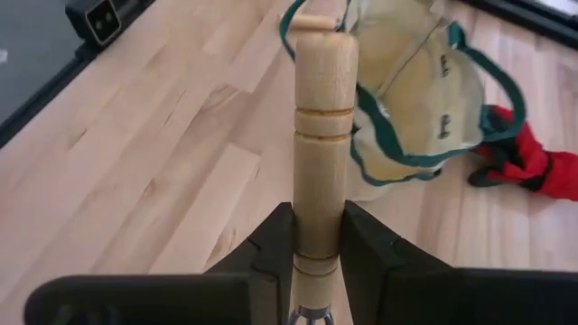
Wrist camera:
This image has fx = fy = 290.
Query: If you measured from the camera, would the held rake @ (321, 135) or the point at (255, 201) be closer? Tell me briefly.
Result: Should be the held rake @ (321, 135).
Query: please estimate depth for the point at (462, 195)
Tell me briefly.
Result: 0.372 meters from the camera.
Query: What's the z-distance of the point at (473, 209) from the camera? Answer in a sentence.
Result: It's 0.365 meters away.
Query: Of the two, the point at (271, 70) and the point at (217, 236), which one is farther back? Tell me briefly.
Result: The point at (271, 70), I'd say.
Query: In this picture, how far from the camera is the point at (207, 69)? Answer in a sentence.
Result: I'd say 0.387 meters.
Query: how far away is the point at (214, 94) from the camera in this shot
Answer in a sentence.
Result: Its depth is about 0.371 meters.
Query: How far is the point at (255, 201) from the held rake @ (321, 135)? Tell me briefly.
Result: Estimated: 0.243 meters.
